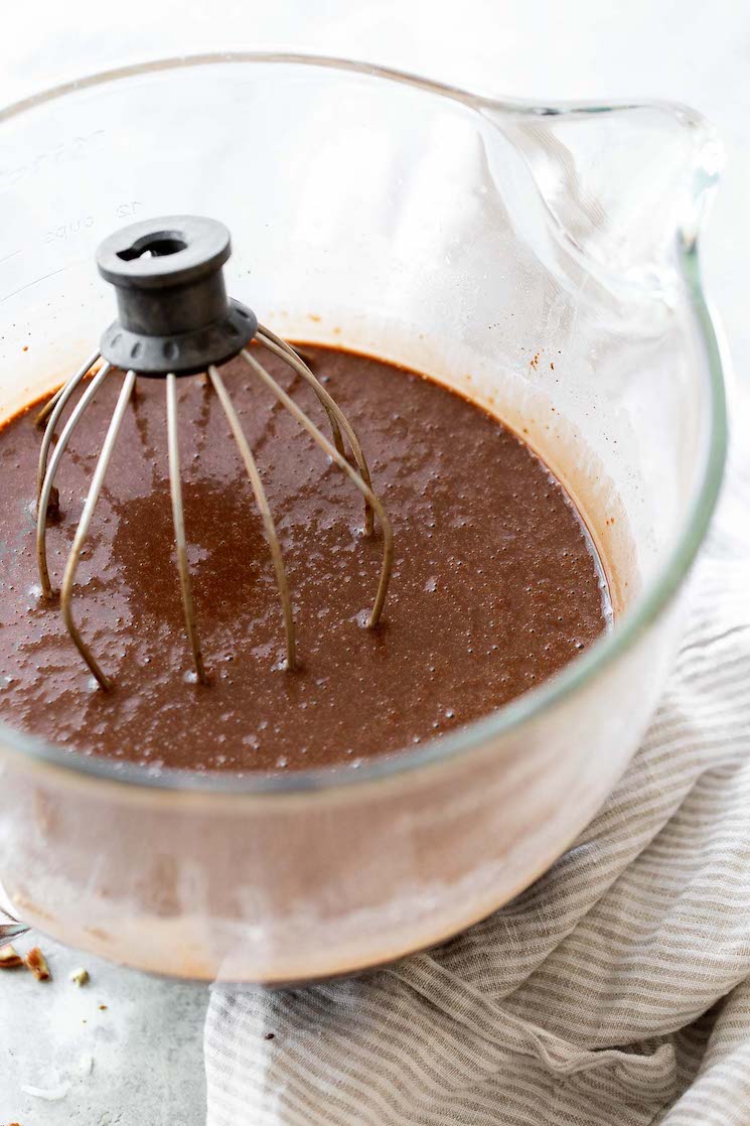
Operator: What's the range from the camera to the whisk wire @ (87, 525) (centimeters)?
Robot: 57.4
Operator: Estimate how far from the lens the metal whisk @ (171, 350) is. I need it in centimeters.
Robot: 57.8
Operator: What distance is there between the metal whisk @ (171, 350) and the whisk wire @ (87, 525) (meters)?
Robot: 0.055
